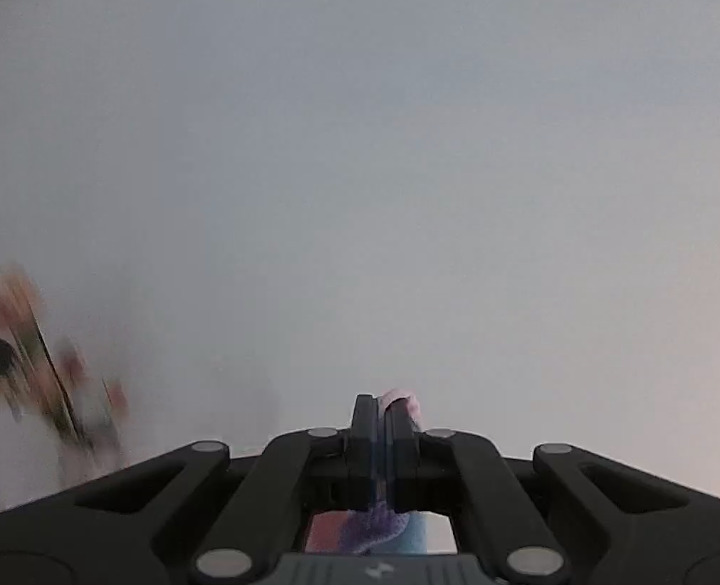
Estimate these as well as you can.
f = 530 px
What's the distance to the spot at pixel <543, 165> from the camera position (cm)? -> 64.6
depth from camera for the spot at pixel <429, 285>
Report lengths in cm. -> 70.9
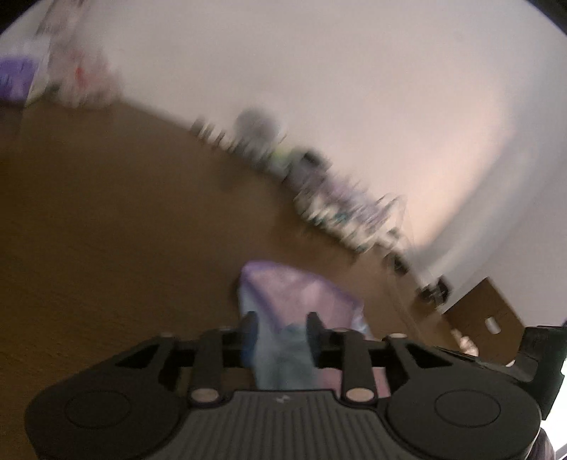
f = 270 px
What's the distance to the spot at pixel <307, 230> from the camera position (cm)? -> 49.1
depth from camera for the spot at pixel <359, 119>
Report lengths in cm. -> 64.9
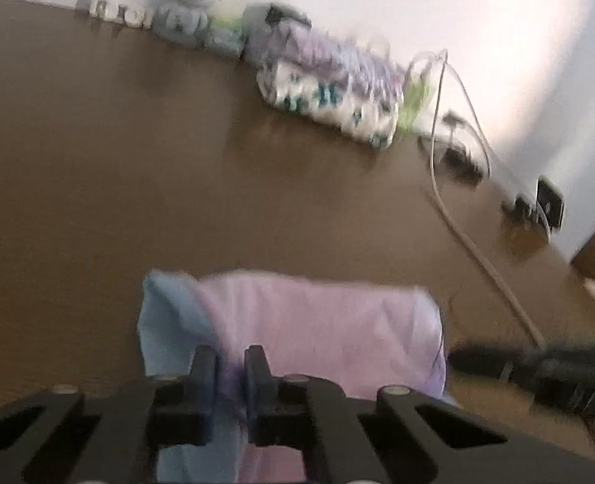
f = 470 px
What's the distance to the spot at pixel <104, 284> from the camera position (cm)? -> 21.5
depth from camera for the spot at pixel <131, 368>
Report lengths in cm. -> 18.4
